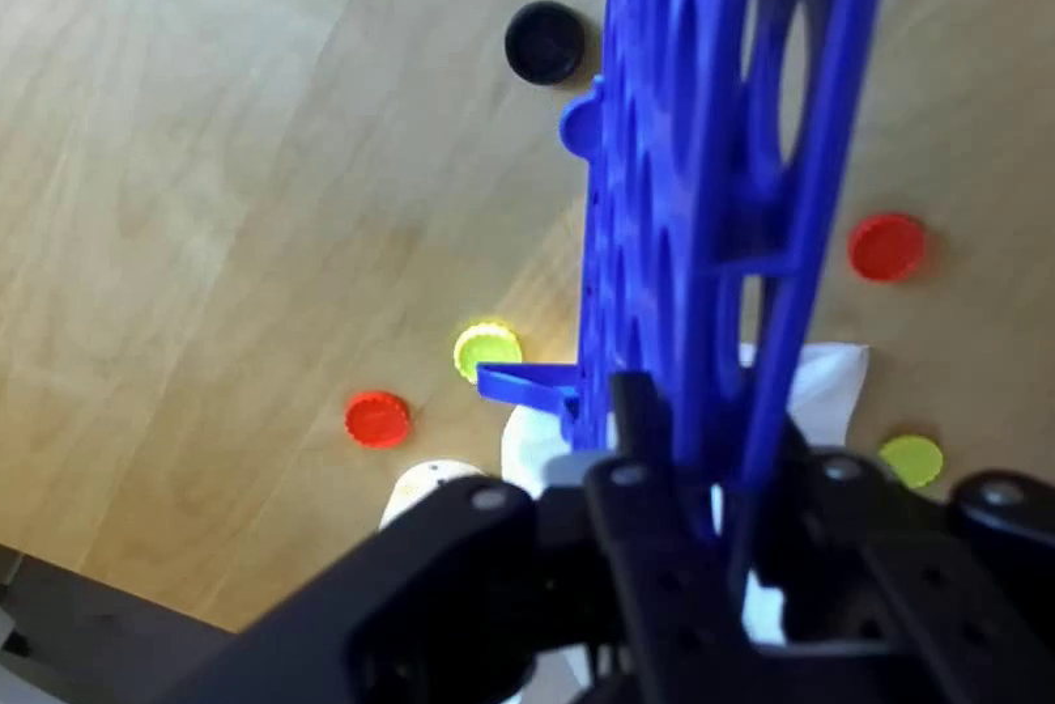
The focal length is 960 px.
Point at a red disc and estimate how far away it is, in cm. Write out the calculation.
Position in the image: (885, 241)
Edge pixels: (849, 247), (924, 247)
Size in pixels = 924 − 849 = 75 px
Actual size ≈ 3.3 cm
Depth = focal length × actual size / size in pixels = 960 × 3.3 / 75 = 42.2 cm
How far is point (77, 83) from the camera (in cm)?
39.1
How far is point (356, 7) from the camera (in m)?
0.373
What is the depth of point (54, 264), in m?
0.435
